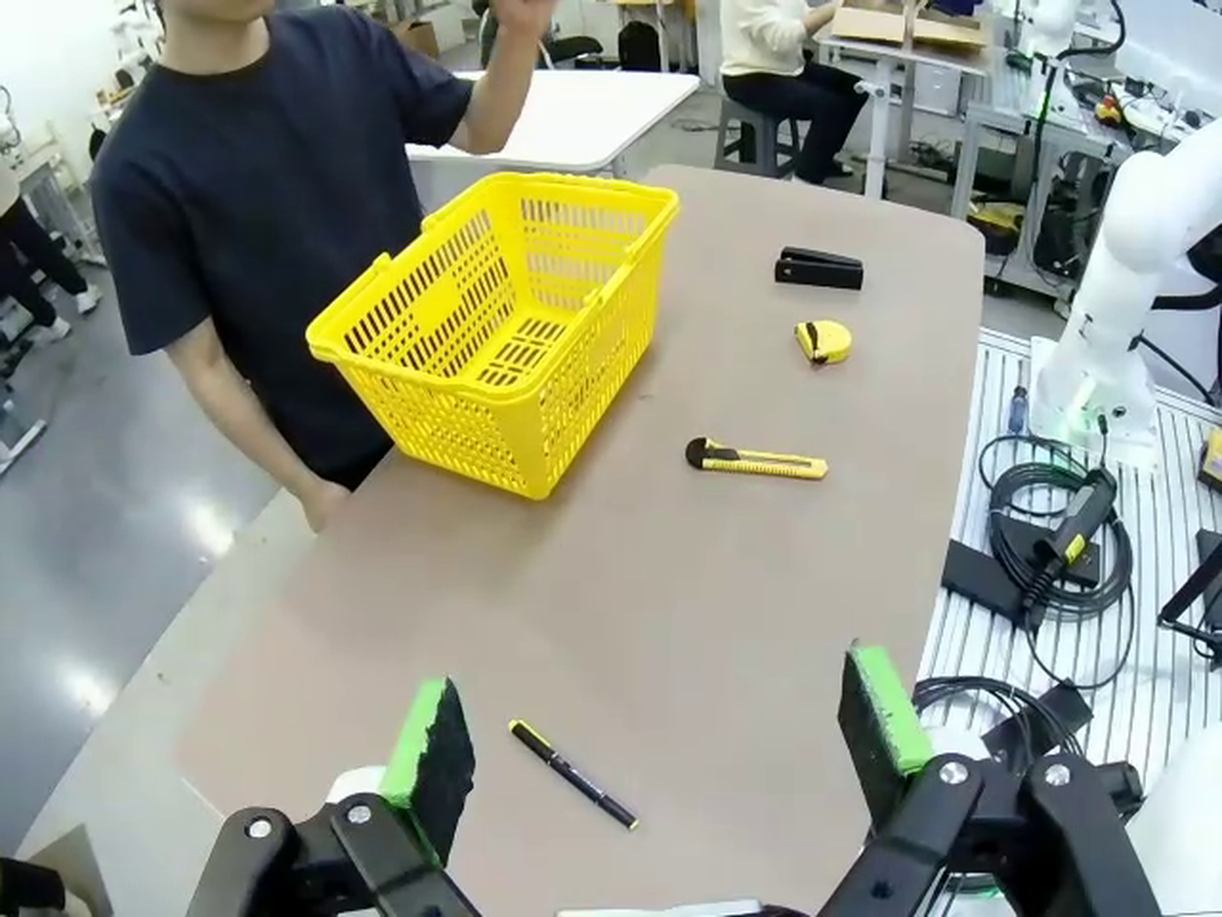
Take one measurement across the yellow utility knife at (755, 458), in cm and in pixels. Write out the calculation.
Real size ≈ 14.7 cm
Edges: (686, 451), (828, 467)
Apparent size = √((828 − 686)² + (467 − 451)²) = 143 px
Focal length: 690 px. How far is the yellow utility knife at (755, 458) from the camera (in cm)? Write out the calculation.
Depth = focal length × real size ÷ apparent size = 690 × 14.7 ÷ 143 = 70.9 cm
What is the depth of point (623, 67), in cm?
364.8
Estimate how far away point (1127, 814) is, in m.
0.49
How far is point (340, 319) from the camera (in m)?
0.63
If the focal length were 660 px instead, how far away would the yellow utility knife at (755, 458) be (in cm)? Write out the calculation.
Depth = focal length × real size ÷ apparent size = 660 × 14.7 ÷ 143 = 67.8 cm
